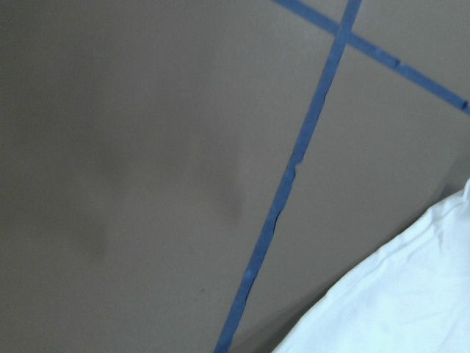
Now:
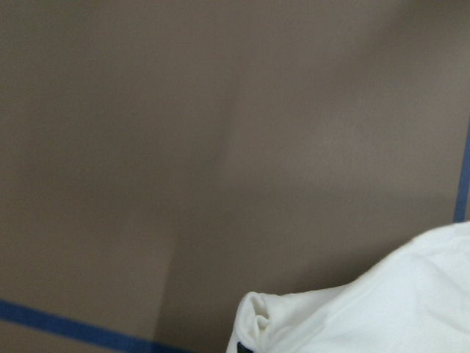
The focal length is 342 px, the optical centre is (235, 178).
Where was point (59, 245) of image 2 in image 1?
out of view
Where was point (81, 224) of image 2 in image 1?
out of view
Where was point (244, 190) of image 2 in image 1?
out of view
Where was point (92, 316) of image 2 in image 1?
out of view
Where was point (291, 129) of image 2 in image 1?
out of view
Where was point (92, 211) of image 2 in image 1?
out of view
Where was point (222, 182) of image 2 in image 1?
out of view
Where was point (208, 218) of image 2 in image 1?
out of view
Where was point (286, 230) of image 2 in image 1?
out of view
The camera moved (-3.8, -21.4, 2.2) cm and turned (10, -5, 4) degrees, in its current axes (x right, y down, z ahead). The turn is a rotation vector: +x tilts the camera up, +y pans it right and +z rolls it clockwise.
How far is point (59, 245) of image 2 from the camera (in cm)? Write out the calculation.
Same point in image 1: out of view, so can't triangulate
Depth ≈ 20.4 cm
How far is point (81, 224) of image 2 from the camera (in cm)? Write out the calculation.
Same point in image 1: out of view, so can't triangulate
Depth ≈ 20.8 cm
